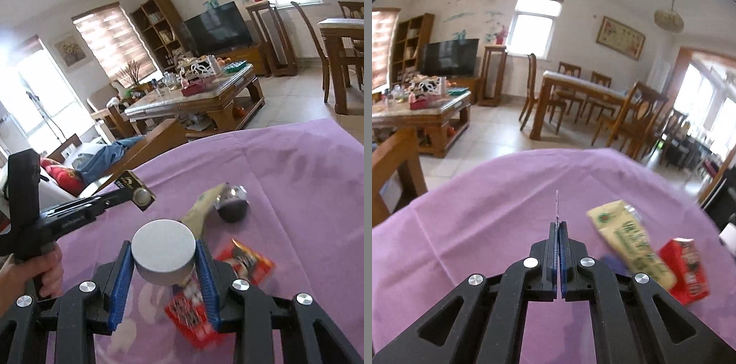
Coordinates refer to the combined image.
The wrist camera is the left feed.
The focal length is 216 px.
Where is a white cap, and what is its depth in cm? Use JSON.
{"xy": [162, 252], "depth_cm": 10.7}
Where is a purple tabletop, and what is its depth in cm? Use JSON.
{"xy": [326, 222], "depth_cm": 16.6}
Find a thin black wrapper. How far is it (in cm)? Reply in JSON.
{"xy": [134, 189], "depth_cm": 25.7}
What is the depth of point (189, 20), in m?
2.653
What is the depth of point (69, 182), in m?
0.978
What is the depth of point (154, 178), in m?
0.383
